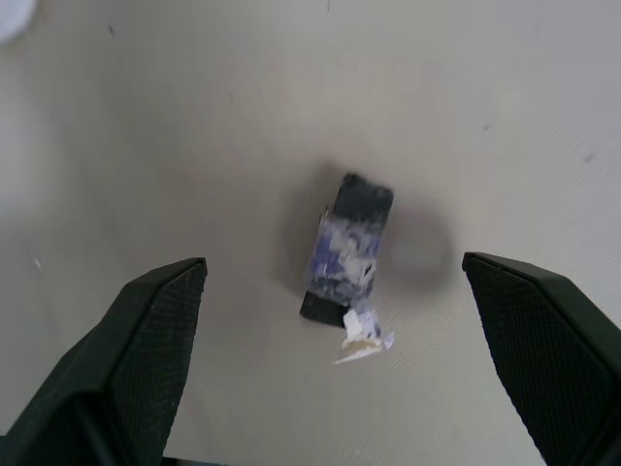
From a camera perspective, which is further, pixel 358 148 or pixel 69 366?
pixel 358 148

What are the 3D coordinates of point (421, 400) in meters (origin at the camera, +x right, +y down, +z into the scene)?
(0.034, 0.049, 0.112)

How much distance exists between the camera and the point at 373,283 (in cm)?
11.0

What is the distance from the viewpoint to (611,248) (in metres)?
0.108

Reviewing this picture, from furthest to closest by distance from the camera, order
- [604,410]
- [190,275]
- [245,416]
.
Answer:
[245,416] → [190,275] → [604,410]

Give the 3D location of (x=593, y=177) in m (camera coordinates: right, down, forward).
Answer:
(0.081, -0.016, 0.106)

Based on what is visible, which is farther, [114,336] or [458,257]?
[458,257]

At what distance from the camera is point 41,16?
0.118m

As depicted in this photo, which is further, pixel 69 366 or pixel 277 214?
pixel 277 214

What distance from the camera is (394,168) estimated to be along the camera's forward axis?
110mm

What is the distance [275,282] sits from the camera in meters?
0.116

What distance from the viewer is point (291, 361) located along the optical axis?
11.7cm

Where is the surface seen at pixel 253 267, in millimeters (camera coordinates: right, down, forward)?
(-16, 11, 117)

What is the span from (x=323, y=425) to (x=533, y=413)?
2.59 inches

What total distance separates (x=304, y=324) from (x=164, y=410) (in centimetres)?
5.2

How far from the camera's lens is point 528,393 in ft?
0.242

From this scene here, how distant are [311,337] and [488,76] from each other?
9.0 centimetres

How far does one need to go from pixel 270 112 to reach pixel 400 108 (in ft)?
0.124

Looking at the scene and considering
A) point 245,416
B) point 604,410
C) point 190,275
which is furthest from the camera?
point 245,416

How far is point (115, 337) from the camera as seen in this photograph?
6.1 centimetres

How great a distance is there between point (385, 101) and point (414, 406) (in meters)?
0.089

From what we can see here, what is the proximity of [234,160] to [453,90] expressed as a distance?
0.218 feet

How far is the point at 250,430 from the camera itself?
12.3 centimetres
